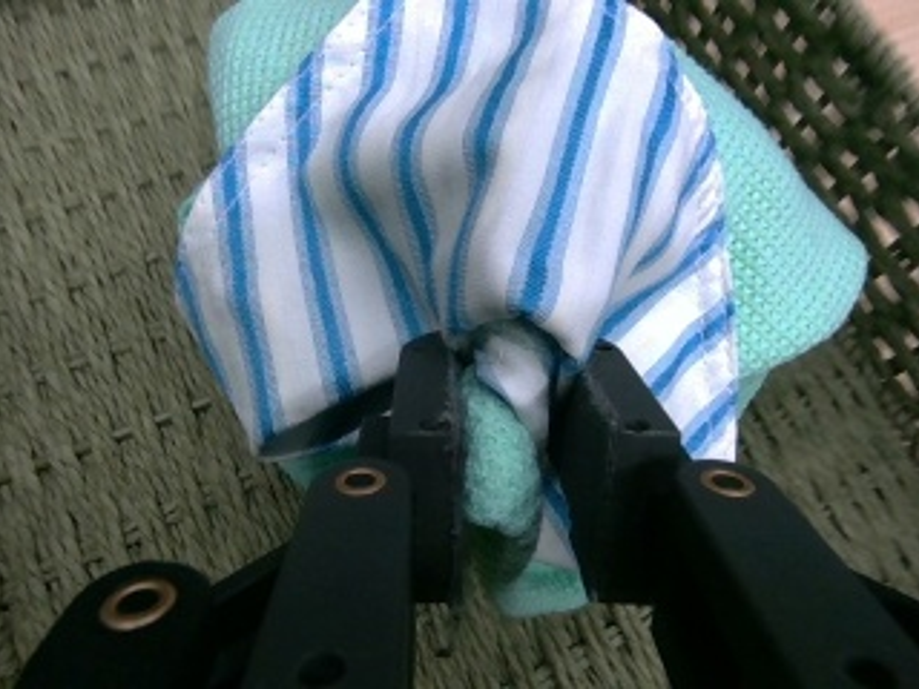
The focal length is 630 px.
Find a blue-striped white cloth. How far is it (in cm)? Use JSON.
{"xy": [460, 190], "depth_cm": 9.1}
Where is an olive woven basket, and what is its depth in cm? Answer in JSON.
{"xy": [47, 466], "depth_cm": 16.4}
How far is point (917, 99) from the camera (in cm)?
15.1
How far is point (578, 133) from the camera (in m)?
0.09
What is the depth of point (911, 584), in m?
0.18
